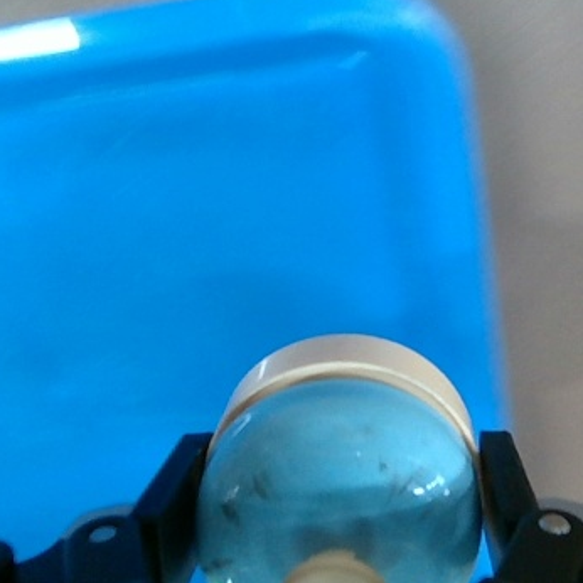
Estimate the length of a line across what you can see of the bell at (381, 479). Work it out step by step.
Actual span ≈ 5.5 cm
Edges: (203, 479), (479, 479)
Apparent span = 479 − 203 = 276 px
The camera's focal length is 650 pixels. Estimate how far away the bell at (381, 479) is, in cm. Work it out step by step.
Distance from the camera = focal length × actual span / apparent span = 650 × 5.5 / 276 = 13.0 cm
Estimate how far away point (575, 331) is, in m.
0.241
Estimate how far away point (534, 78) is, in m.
0.214
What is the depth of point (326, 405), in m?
0.129
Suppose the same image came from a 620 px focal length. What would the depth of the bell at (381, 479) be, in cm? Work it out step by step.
Distance from the camera = focal length × actual span / apparent span = 620 × 5.5 / 276 = 12.4 cm
